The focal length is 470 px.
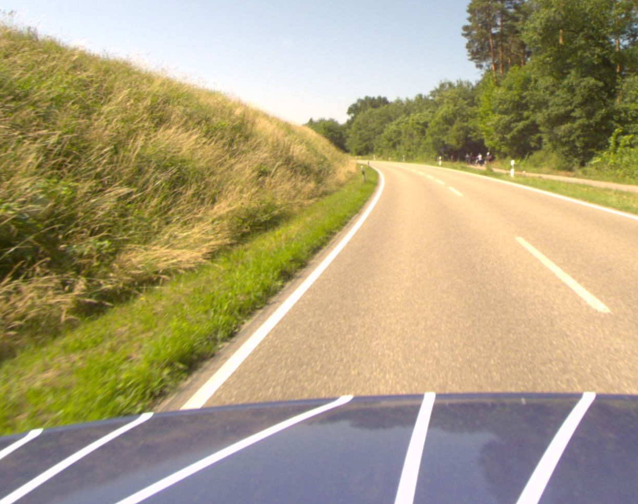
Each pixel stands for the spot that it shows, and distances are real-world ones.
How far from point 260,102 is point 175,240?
61.2 ft

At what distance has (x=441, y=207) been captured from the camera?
44.3ft

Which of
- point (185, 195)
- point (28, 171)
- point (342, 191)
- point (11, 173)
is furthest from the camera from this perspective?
point (342, 191)

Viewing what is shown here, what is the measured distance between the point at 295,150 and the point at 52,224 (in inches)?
633

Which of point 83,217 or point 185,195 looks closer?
point 83,217

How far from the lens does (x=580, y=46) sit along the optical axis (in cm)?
2578

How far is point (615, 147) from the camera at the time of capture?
83.7ft

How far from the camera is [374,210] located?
14.3m

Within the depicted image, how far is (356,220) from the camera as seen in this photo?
1250 cm

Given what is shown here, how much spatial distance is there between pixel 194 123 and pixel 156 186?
18.5ft

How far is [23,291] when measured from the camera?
265 inches

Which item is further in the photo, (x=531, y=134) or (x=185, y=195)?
(x=531, y=134)

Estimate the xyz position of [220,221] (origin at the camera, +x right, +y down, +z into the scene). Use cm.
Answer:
(-168, -62, 941)

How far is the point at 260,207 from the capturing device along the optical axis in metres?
12.6

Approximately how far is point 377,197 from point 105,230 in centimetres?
1156

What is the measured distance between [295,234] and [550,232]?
16.9ft

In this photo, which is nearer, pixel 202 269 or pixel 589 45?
pixel 202 269

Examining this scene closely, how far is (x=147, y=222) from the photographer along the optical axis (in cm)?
777

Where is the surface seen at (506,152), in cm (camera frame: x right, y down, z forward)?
(2258, -1151, 5240)

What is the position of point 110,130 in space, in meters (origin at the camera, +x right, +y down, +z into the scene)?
(-3.93, -2.45, 10.16)

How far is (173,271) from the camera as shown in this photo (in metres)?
7.03

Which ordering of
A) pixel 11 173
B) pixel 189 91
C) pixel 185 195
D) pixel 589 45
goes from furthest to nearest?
pixel 589 45, pixel 189 91, pixel 185 195, pixel 11 173

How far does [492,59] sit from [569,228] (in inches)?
2442
